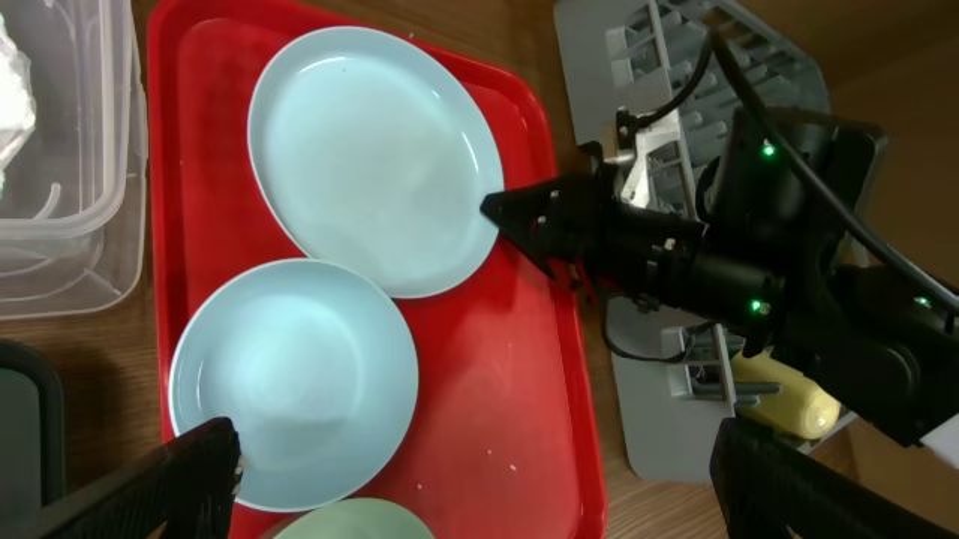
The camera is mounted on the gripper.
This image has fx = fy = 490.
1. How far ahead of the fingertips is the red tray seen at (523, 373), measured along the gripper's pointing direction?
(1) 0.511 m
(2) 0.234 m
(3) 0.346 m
(2)
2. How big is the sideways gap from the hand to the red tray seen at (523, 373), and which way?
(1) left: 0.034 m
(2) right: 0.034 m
(2)
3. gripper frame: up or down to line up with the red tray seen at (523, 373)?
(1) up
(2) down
(2)
